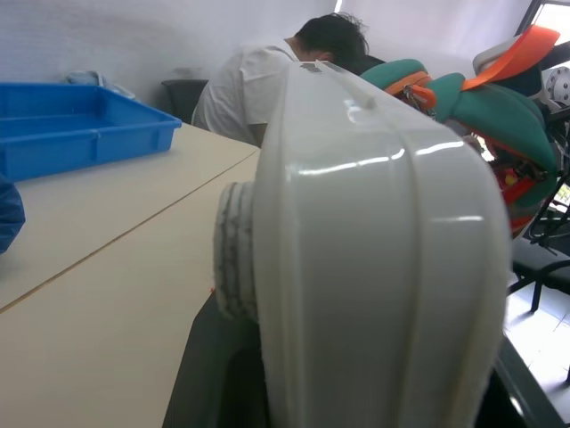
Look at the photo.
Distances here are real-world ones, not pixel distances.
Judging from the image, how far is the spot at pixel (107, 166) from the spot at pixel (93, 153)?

~3.4 cm

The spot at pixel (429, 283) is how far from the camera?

The camera is 5.2 cm from the spot at pixel (429, 283).

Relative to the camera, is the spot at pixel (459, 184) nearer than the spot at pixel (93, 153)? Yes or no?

yes

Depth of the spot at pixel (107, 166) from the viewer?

Estimated at 53.3 cm.

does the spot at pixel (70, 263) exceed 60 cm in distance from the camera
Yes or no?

no

